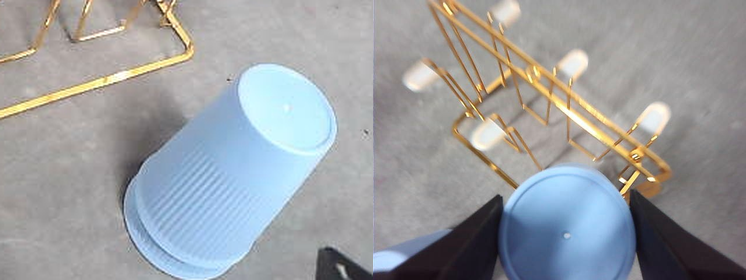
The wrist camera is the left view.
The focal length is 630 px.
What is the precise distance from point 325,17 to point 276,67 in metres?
0.302

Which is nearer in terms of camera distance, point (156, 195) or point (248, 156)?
point (248, 156)

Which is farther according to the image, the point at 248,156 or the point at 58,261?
the point at 58,261

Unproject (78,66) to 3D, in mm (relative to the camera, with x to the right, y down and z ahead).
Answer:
(-77, -52, 443)

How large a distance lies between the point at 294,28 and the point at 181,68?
144mm

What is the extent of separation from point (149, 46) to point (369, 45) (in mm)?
241

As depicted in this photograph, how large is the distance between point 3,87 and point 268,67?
0.180 metres

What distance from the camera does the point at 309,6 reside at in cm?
60.7

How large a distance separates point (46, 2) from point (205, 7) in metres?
0.143

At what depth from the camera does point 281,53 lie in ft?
1.806

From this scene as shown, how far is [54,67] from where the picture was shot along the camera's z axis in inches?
17.04

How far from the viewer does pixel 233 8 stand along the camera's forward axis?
1.825ft

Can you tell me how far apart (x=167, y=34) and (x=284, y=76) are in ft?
0.632

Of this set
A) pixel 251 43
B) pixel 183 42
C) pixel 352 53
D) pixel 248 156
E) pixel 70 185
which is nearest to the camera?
pixel 248 156

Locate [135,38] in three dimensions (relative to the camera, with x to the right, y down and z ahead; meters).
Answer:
(-0.039, -0.079, 0.484)

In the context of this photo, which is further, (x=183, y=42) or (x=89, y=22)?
(x=183, y=42)

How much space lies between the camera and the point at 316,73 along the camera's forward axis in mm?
556

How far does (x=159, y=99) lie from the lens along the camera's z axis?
46.0 centimetres

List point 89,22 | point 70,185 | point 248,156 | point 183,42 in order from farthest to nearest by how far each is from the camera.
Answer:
point 183,42
point 89,22
point 70,185
point 248,156

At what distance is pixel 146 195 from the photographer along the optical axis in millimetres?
372

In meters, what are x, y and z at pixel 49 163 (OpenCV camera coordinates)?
(-0.086, 0.015, 0.390)

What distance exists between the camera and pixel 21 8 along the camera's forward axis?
17.61 inches

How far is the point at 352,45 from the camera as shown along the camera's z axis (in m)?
0.602
